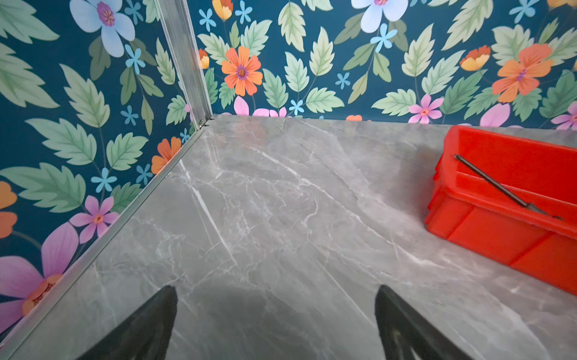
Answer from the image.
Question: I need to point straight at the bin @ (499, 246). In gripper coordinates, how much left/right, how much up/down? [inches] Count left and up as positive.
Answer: (-7.7, -1.6)

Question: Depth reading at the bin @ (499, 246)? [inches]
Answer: 7.0

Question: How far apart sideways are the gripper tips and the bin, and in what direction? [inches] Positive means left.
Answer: -7.7

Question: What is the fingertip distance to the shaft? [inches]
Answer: 9.3

